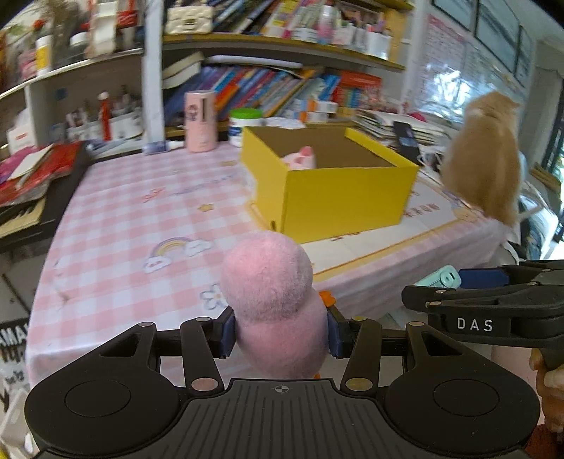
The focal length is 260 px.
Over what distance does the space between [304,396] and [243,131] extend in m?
0.471

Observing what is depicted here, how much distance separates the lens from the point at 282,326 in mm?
108

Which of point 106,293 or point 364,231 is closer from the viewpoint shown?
point 106,293

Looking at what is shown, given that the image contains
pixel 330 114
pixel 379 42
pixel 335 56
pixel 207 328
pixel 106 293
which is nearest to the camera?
pixel 207 328

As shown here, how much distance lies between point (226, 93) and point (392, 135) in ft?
1.811

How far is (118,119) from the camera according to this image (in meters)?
0.681

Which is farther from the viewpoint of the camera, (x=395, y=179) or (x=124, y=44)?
(x=124, y=44)

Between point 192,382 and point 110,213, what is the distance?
463 mm

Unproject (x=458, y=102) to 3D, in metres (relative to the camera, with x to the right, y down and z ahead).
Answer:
(1.334, -1.074, 1.457)

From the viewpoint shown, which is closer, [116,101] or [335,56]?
[116,101]

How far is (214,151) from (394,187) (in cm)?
48.0

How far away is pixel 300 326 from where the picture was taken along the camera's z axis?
11.0 centimetres

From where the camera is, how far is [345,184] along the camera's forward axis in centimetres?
34.8

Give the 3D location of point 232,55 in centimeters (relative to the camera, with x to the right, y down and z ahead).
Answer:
(-15.4, -57.3, 64.6)

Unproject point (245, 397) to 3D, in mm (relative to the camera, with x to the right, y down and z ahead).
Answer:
(-9, 37, 56)

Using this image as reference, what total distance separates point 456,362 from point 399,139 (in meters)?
0.806

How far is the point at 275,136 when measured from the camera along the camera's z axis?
0.485 meters

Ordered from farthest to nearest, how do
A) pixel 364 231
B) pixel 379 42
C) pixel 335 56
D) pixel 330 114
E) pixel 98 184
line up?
pixel 330 114, pixel 335 56, pixel 379 42, pixel 98 184, pixel 364 231

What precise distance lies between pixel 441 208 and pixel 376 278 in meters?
0.327

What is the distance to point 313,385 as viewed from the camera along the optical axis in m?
0.060

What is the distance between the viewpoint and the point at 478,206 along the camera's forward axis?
1.871ft

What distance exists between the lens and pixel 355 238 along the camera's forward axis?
1.363 feet

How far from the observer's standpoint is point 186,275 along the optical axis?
0.318m
